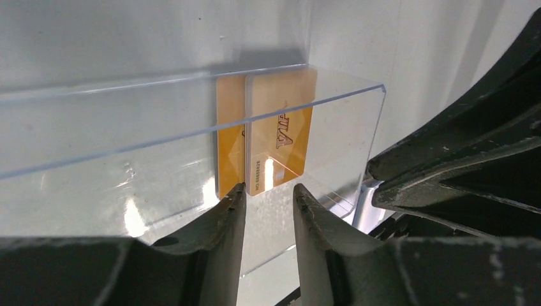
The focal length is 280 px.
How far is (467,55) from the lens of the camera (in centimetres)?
36.5

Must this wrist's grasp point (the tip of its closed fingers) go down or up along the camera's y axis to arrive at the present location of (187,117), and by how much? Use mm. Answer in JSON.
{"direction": "up", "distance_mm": 39}

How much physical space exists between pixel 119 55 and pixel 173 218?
0.342ft

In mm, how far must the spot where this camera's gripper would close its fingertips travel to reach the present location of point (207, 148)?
51

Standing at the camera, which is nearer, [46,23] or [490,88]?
[46,23]

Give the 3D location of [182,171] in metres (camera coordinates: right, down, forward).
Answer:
(-0.055, 0.011, 0.168)

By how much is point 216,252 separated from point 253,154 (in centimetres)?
12.7

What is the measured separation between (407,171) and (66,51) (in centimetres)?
16.8

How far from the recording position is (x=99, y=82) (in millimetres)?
121

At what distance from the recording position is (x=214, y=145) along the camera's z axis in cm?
17.5

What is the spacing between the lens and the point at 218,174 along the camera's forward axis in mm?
186

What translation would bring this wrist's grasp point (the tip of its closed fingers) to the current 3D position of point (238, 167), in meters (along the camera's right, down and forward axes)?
(-0.022, -0.009, 0.045)

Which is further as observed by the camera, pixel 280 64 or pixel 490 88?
pixel 280 64

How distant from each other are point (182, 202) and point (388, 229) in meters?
0.390

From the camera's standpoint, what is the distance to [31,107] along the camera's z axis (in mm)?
110

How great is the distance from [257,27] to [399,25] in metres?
0.153

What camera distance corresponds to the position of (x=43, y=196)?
0.415ft

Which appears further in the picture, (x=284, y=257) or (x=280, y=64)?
(x=284, y=257)

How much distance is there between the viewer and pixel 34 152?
0.117 m

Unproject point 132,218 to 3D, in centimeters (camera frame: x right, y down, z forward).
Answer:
(-8.2, 3.8, 16.1)

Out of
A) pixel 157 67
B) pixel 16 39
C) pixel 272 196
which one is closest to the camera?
pixel 16 39

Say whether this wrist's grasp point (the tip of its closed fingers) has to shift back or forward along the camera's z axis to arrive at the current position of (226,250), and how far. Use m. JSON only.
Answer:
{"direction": "back", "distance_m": 0.070}

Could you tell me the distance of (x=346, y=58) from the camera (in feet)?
0.711

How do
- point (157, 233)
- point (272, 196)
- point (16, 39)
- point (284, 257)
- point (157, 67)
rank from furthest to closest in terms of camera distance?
point (284, 257) → point (272, 196) → point (157, 233) → point (157, 67) → point (16, 39)

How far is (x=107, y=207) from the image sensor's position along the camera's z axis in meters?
0.148

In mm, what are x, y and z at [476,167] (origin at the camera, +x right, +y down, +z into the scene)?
(98, 7, 131)
